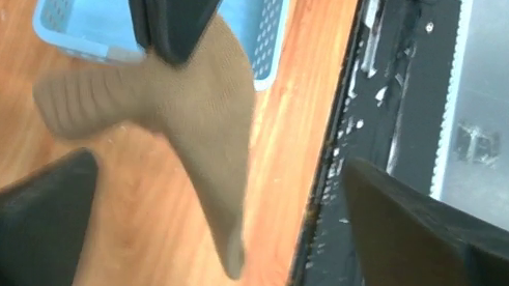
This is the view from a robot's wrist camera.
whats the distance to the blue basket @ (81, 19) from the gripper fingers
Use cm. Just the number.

35.3

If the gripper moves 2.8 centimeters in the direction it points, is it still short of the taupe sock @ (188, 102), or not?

No.

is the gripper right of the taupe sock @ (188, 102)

Yes.

